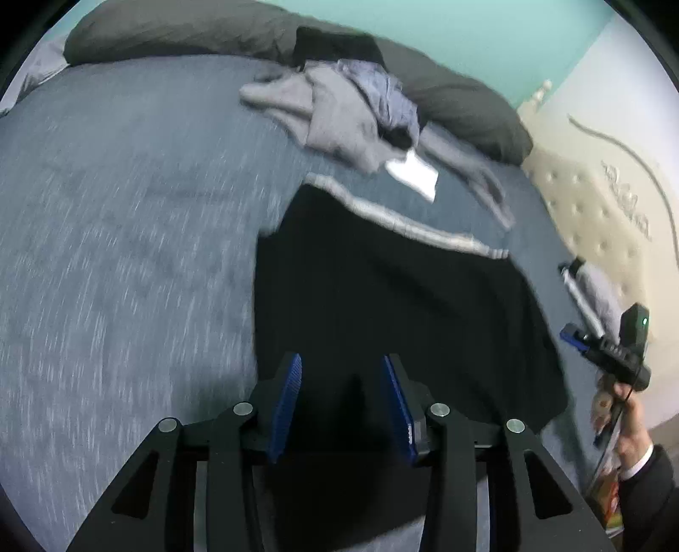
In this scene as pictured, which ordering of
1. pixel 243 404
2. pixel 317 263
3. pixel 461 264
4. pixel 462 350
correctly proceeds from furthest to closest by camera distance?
1. pixel 461 264
2. pixel 462 350
3. pixel 317 263
4. pixel 243 404

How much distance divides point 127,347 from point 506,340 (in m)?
0.38

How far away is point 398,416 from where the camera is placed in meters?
0.08

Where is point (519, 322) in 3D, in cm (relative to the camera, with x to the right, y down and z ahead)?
(25.4, 4.7, 30.6)

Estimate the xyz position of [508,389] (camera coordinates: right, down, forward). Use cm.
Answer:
(19.2, 11.5, 23.9)

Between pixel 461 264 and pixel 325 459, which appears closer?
pixel 325 459

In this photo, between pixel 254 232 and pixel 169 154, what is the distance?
15.6cm

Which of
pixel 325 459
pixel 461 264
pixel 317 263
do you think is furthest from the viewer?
pixel 461 264

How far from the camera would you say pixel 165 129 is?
239 millimetres

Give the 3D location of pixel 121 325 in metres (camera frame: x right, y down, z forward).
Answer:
(-0.152, 0.026, 0.133)

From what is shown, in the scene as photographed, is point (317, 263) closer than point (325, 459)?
No

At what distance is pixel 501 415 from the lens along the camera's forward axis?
21.5 cm

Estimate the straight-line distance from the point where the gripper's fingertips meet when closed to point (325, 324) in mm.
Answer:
61

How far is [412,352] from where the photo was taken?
0.698 feet

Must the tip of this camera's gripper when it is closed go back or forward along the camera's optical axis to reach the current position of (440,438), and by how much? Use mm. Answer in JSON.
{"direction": "back", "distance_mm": 65}

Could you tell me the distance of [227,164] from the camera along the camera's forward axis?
25.0cm

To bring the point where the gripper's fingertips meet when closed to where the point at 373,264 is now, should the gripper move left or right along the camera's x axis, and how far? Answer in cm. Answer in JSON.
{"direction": "right", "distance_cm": 3.0}

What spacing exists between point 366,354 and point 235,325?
0.324 ft

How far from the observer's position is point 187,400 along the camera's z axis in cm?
13.6

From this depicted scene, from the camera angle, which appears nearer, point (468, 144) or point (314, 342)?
point (314, 342)

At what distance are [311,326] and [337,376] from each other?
4.0 cm

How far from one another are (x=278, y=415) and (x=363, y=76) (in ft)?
1.82

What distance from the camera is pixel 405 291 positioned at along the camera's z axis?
24.0 centimetres

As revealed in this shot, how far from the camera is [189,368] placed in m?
0.15

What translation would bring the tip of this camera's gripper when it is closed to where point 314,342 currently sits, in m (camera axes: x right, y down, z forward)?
(-0.018, 0.002, 0.049)

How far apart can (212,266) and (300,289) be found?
73 millimetres

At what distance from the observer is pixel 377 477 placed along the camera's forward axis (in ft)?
0.48
